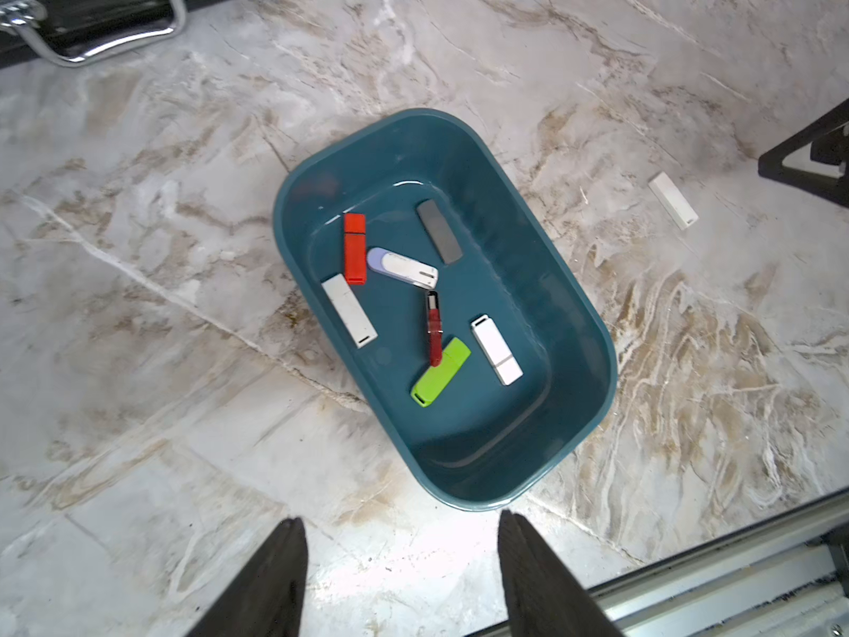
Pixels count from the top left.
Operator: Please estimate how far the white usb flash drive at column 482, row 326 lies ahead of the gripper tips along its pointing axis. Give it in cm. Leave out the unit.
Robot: 19.9
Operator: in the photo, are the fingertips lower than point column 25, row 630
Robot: no
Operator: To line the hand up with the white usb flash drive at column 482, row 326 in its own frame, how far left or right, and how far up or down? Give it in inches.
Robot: right by 2.5, down by 1.7
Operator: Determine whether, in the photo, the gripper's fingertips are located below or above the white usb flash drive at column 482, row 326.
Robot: below
